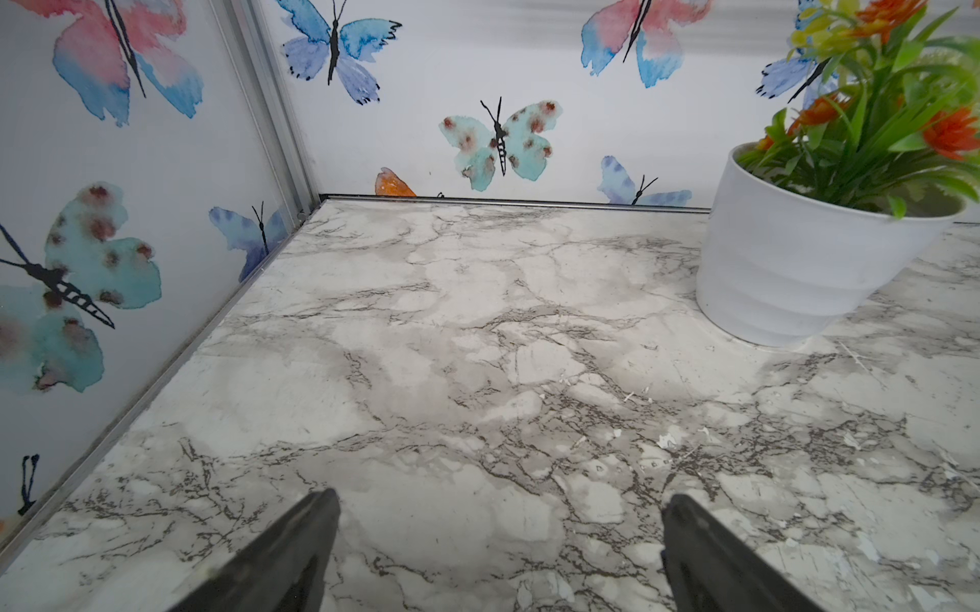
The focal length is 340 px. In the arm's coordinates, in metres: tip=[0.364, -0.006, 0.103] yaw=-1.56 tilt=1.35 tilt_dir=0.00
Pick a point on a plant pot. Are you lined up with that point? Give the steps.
Plant pot: at (798, 256)
Going straight down, the gripper lands at: (489, 602)
Gap right in the picture ≈ 0.193 m
Gap up in the picture ≈ 0.147 m
Picture right, in the arm's axes = (cos(yaw), sin(yaw)) = (cos(-1.56), sin(-1.56)) = (0.011, -1.000)
Picture up, in the arm's axes = (-sin(yaw), cos(yaw)) = (1.000, 0.011)
Move = gap right × picture right + gap up × picture up = 0.193 × (0.011, -1.000) + 0.147 × (1.000, 0.011) = (0.149, -0.191) m
Goal = tip + move = (0.364, -0.006) + (0.149, -0.191) = (0.513, -0.197) m
Distance to move = √(0.149² + (-0.191)²) = 0.242 m
Lined up (within 0.02 m)? 0.242 ≥ 0.02, so no
